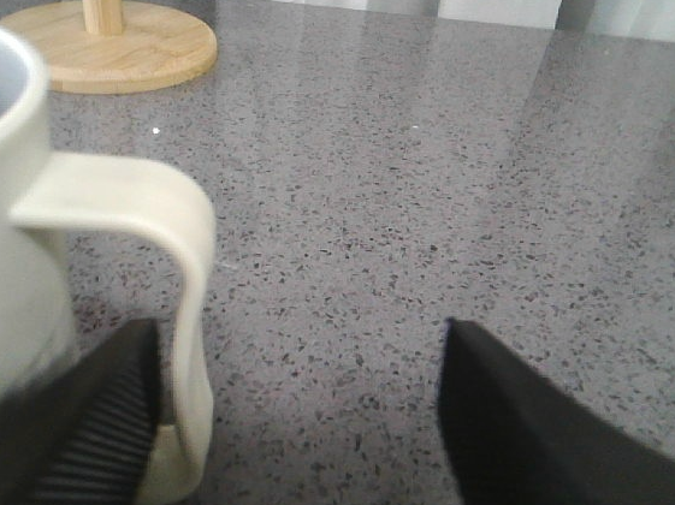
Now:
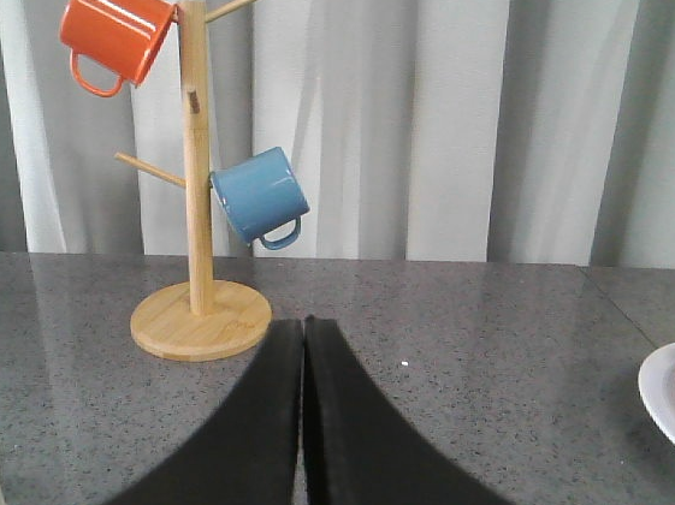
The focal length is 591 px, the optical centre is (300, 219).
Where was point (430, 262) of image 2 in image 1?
[471, 22]
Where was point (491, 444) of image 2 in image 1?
[556, 246]
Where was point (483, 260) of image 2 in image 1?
[549, 27]
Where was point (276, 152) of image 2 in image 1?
out of view
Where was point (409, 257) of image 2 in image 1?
[442, 15]
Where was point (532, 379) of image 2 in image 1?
[626, 164]
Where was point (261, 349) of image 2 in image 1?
on the gripper
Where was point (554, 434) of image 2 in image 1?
[668, 241]
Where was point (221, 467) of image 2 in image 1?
on the gripper
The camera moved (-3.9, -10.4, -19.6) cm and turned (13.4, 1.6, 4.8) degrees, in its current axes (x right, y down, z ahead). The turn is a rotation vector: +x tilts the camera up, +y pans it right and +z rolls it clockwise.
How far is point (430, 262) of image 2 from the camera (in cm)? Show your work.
Match in image 1: (471, 22)
Lens distortion: small
With the camera's turn undone = (471, 22) rotated by (-13.4, -1.6, -4.8) degrees = (435, 156)
Disparity in y = 156 − 262 = -106 px
Pixels from centre = 156 − 219 = -63 px
Depth = (focal length × move down − pixels from centre × move ahead) / disparity = (591 × (-10.4) − (-63) × (-19.6)) / (-106) = (-6146.4 − 1234.8) / (-106) = -7381.2 / (-106) = 69.6 cm
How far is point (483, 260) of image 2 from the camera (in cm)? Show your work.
Match in image 1: (549, 27)
Lens distortion: small
With the camera's turn undone = (549, 27) rotated by (-13.4, -1.6, -4.8) degrees = (508, 155)
Disparity in y = 155 − 260 = -105 px
Pixels from centre = 155 − 219 = -64 px
Depth = (focal length × move down − pixels from centre × move ahead) / disparity = (591 × (-10.4) − (-64) × (-19.6)) / (-105) = (-6146.4 − 1254.4) / (-105) = -7400.8 / (-105) = 70.5 cm
